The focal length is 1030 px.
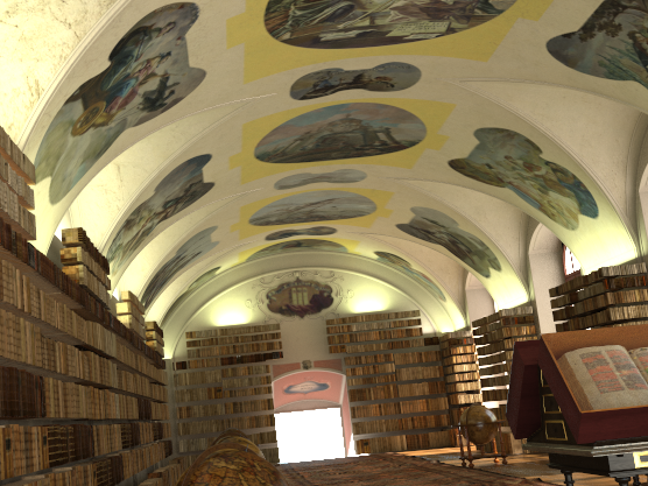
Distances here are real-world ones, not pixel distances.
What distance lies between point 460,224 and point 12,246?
64.9 feet

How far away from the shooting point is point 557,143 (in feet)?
67.8

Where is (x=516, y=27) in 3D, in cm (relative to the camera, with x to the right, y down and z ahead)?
(302, -339, 1640)

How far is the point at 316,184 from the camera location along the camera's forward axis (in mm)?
27580

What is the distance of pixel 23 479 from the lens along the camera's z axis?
1168 centimetres

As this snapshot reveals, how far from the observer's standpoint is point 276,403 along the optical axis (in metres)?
39.6

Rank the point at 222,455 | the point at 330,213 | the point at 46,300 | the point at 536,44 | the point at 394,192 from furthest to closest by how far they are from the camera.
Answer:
the point at 330,213 → the point at 394,192 → the point at 536,44 → the point at 46,300 → the point at 222,455

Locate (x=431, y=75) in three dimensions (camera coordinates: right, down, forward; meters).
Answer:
(1.96, -3.07, 18.97)

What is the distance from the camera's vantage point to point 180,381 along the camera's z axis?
36.4 m

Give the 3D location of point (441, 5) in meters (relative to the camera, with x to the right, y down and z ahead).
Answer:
(1.78, -3.62, 15.79)

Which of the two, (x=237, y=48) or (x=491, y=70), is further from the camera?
(x=491, y=70)

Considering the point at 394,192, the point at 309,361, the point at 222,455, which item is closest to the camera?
the point at 222,455

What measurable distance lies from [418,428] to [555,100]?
19.5 meters

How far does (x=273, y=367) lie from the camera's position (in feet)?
124

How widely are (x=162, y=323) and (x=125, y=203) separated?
17.4 metres

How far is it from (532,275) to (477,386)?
27.0 feet

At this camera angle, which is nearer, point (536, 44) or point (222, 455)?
point (222, 455)

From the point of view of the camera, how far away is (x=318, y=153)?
24.2 metres

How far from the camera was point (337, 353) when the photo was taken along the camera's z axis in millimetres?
37911

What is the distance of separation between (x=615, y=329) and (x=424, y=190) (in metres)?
20.1

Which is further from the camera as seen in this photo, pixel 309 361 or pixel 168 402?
pixel 309 361

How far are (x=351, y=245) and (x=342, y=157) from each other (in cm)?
1224

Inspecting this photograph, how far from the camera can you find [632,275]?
21.7 m
